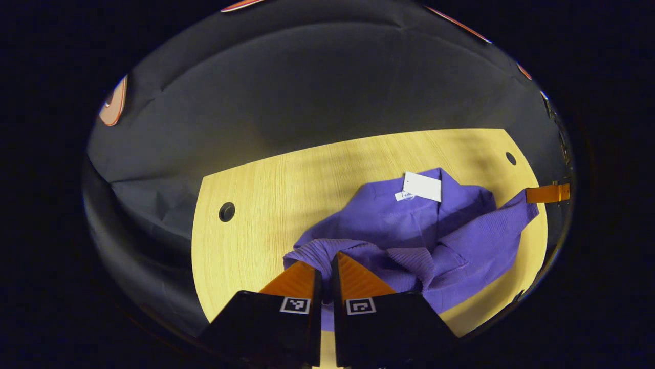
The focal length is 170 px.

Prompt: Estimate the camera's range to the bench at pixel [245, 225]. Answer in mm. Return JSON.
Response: {"result_mm": 338}

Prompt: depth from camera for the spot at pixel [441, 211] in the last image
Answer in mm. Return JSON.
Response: {"result_mm": 265}

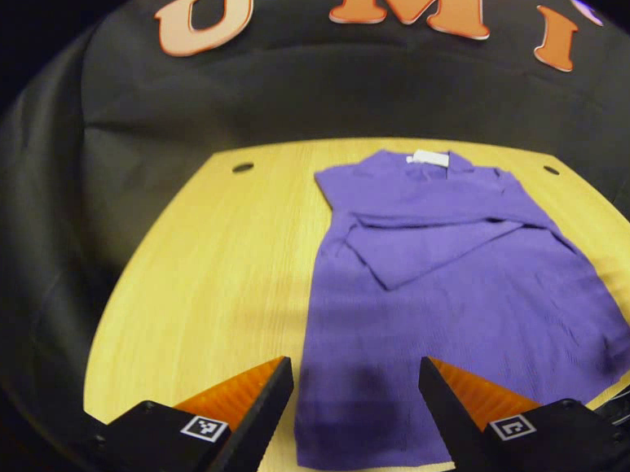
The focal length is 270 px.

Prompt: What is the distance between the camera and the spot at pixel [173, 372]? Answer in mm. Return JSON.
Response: {"result_mm": 206}

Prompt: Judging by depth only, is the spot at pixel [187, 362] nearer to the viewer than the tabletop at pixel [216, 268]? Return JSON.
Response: {"result": true}

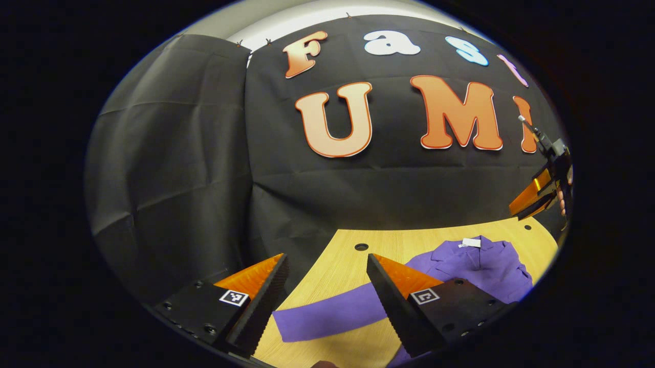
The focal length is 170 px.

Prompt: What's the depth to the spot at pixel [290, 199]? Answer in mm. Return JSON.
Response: {"result_mm": 819}

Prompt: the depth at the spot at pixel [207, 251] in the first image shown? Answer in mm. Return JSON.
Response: {"result_mm": 320}

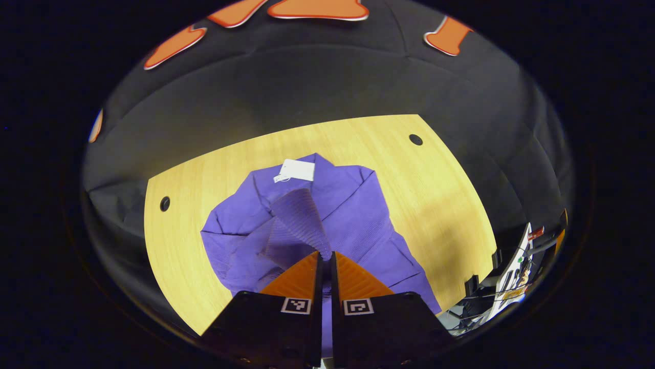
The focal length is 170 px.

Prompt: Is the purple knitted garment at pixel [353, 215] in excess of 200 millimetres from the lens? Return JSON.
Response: {"result": true}

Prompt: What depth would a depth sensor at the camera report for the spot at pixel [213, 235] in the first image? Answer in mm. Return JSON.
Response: {"result_mm": 342}

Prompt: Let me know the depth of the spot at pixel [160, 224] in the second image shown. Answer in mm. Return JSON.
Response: {"result_mm": 452}

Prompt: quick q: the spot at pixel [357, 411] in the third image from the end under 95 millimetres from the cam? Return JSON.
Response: {"result": false}

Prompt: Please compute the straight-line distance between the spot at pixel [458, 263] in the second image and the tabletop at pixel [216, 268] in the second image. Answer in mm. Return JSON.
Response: {"result_mm": 301}

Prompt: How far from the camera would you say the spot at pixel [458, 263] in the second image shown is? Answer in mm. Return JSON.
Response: {"result_mm": 263}

